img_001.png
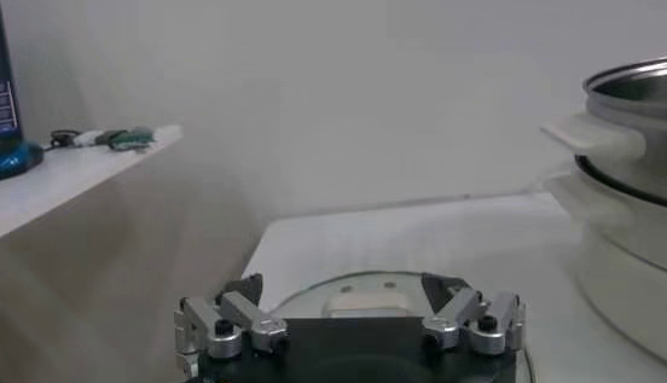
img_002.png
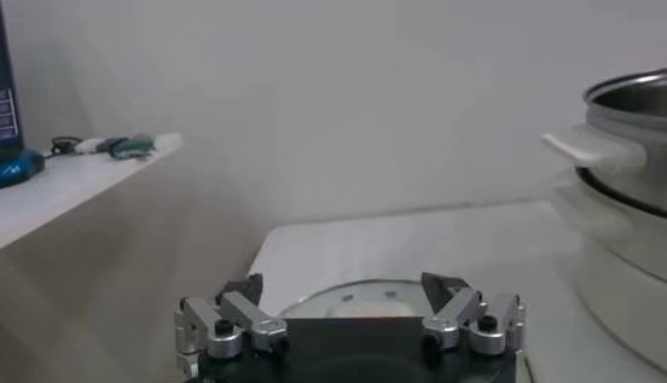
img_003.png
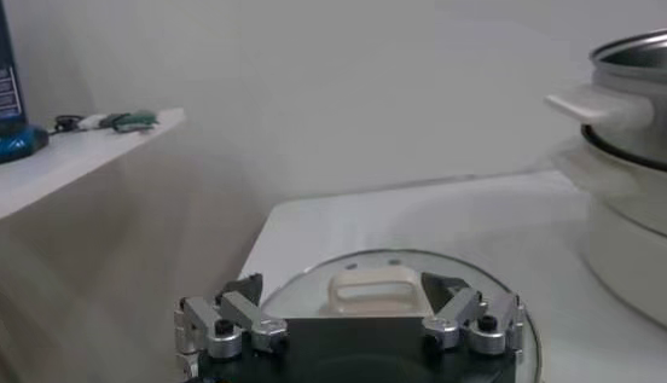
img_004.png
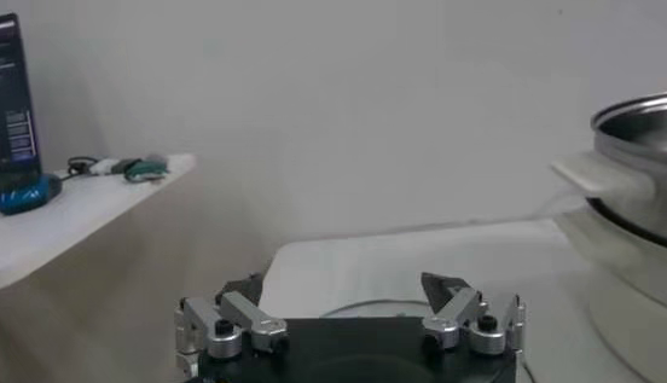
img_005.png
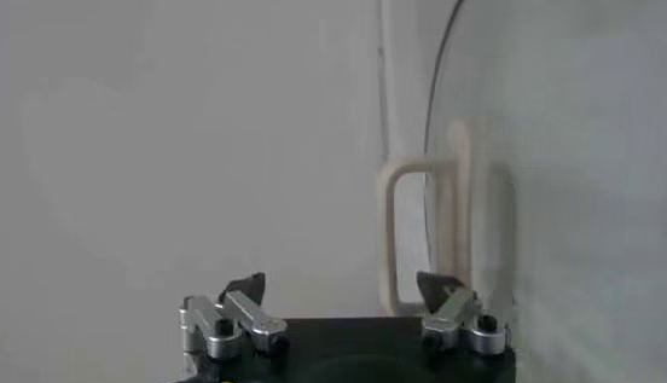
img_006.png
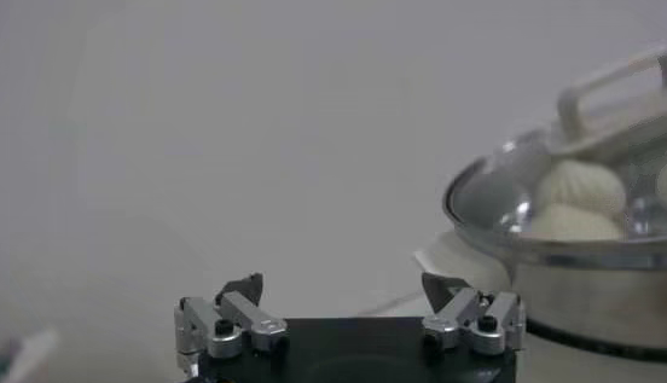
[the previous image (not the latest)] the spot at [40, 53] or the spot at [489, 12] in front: the spot at [489, 12]
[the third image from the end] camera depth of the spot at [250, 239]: 0.758 m
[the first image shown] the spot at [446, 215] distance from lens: 0.646 m
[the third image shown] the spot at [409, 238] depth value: 0.548 m
